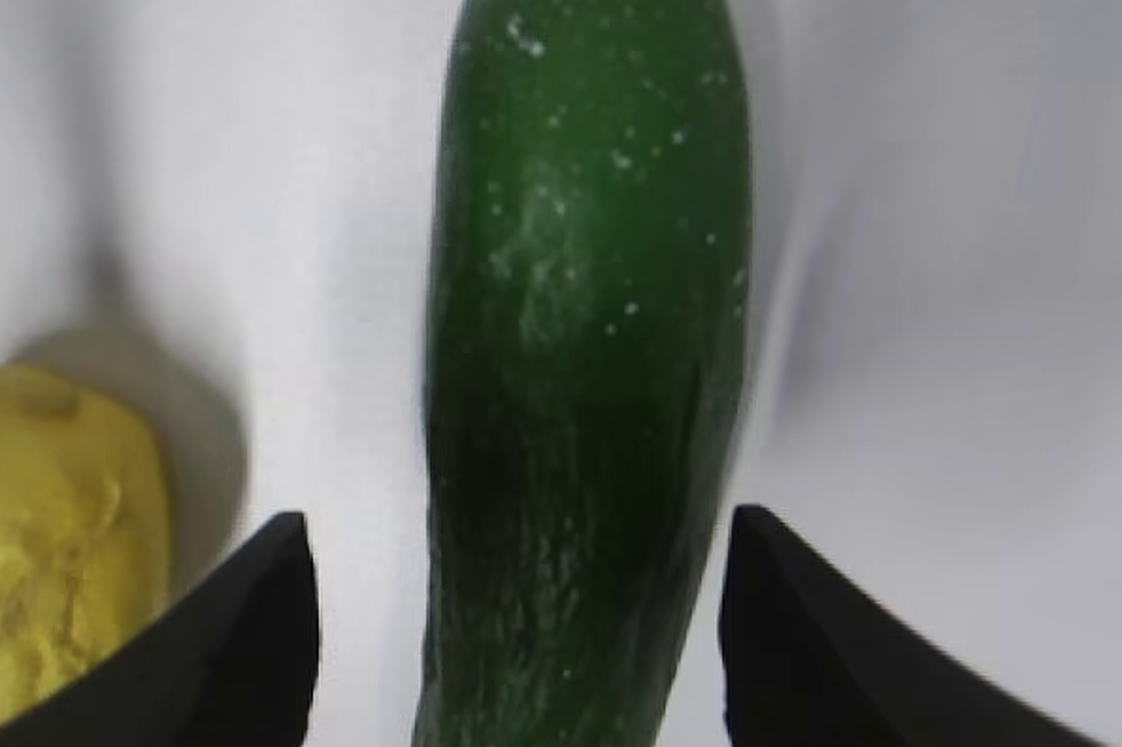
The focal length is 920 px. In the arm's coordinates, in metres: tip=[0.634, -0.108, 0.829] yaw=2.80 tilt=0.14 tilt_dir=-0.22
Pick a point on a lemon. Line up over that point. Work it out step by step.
Lemon: at (42, 512)
Where the gripper would land: (514, 573)
Offset right in the image: about -0.064 m
Offset up in the image: about 0.004 m
Image right, in the arm's axes = (cos(yaw), sin(yaw)) = (cos(2.80), sin(2.80)) = (-0.942, 0.335)
Image up, in the arm's axes = (-sin(yaw), cos(yaw)) = (-0.335, -0.942)
Move = offset right * image right + offset up * image up = -0.064 * (-0.942, 0.335) + 0.004 * (-0.335, -0.942) = (0.059, -0.025) m
New position = tip + move = (0.634, -0.108) + (0.059, -0.025) = (0.693, -0.133) m
Distance to move = sqrt(0.059^2 + (-0.025)^2) = 0.064 m
Lined up before moving (within 0.02 m)? 0.064 >= 0.02, so no
